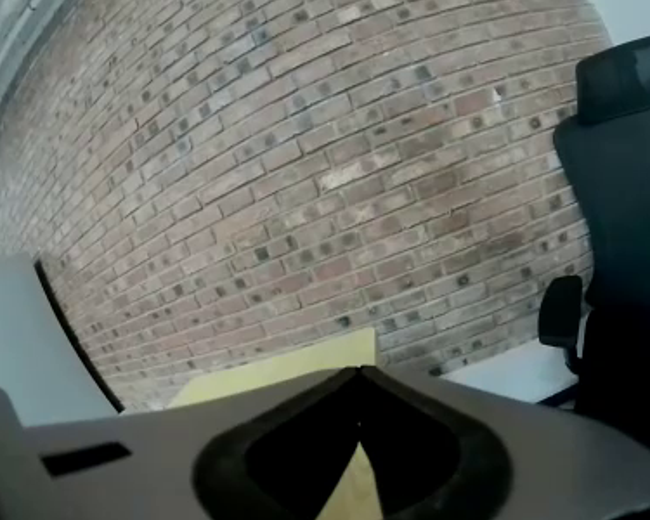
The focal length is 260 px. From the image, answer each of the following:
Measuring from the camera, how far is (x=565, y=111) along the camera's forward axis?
1.606 feet

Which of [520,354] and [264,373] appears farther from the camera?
[520,354]

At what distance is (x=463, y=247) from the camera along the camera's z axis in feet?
2.21

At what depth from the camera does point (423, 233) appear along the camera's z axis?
0.69m

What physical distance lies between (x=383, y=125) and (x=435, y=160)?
16.7cm

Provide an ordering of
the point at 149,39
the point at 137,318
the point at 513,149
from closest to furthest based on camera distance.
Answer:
the point at 513,149
the point at 149,39
the point at 137,318

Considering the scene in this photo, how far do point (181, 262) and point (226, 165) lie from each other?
1.236 ft

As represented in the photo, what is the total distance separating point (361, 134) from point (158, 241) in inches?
30.17

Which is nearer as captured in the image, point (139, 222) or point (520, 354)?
point (520, 354)

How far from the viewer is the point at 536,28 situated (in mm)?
429

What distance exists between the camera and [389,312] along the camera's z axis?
0.78 meters

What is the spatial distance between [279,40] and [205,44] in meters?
0.25

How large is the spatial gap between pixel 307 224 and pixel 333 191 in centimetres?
12.0

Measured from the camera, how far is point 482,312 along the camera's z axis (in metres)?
0.72

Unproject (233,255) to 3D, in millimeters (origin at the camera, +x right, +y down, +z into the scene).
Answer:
(-291, -11, 816)

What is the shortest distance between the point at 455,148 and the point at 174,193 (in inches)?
33.95

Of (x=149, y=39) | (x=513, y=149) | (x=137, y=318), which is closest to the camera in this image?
(x=513, y=149)

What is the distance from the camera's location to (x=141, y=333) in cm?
102.5

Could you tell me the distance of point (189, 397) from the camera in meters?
0.64

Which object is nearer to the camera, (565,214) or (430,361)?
(565,214)

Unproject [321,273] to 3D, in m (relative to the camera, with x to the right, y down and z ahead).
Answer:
(-0.011, 0.039, 0.778)

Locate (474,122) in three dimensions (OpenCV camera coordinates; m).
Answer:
(0.389, -0.363, 0.566)

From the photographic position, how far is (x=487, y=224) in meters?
0.64
